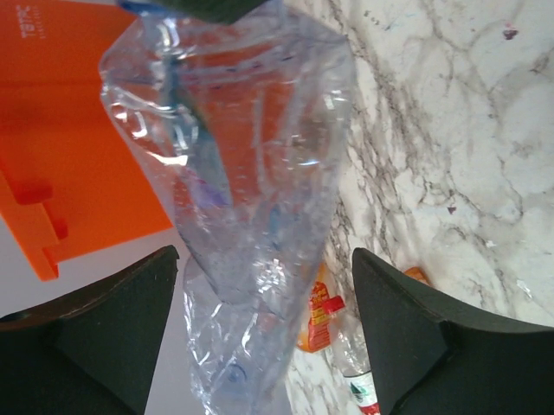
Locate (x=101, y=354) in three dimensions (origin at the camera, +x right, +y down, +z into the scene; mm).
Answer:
(-44, 35, 83)

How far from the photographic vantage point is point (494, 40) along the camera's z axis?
0.862 ft

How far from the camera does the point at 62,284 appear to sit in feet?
2.041

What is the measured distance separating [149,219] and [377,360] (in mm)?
436

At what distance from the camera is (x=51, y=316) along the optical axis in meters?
0.075

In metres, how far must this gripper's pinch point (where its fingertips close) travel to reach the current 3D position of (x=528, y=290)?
0.261

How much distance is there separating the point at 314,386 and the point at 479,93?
0.608 meters

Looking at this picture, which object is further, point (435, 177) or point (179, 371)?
point (179, 371)

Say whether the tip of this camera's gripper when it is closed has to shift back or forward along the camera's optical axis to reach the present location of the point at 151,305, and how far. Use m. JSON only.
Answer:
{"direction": "back", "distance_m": 0.035}

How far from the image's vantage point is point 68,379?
0.230 feet

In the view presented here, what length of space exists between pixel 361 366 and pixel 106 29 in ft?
1.751

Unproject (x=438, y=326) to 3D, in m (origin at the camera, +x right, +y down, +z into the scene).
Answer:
(0.031, 0.023, 0.066)

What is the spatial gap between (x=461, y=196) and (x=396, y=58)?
15.3 centimetres

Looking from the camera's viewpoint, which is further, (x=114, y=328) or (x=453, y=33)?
(x=453, y=33)

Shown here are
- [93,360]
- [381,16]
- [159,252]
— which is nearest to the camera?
[93,360]

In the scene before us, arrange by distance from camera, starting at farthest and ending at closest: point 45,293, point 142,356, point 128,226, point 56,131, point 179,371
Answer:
point 179,371 > point 45,293 > point 128,226 > point 56,131 > point 142,356

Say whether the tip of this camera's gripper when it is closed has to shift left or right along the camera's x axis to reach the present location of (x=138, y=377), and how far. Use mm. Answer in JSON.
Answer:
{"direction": "left", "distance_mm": 37}

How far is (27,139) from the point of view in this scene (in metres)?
0.306

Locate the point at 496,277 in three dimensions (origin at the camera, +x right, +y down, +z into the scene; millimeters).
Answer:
(197, 60, 306)

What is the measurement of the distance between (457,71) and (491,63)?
2.8 cm

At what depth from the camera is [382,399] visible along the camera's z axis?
0.102m

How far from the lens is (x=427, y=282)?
0.375 m

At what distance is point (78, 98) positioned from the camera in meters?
0.325

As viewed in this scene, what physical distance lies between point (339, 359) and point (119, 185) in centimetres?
36.6

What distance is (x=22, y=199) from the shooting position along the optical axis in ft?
1.110

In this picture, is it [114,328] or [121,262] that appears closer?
[114,328]

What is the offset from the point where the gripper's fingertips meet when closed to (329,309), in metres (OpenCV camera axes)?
(0.076, 0.120, 0.329)
